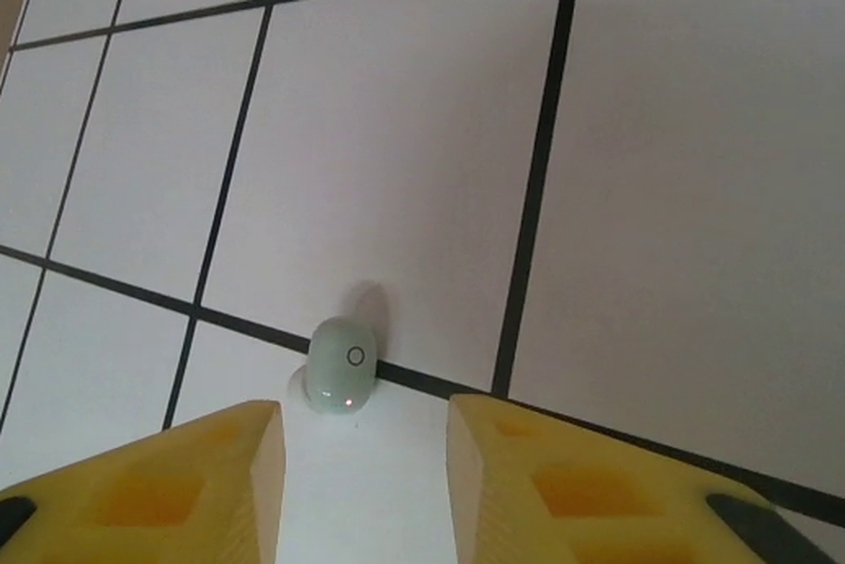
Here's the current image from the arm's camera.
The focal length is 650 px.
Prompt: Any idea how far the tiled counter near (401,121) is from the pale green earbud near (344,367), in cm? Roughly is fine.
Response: 6 cm.

